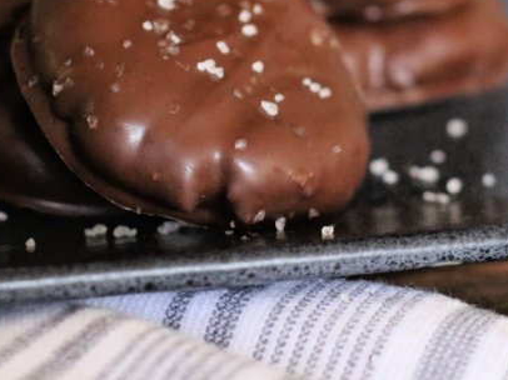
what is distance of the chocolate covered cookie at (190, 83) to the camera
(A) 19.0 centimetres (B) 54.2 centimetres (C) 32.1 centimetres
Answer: C
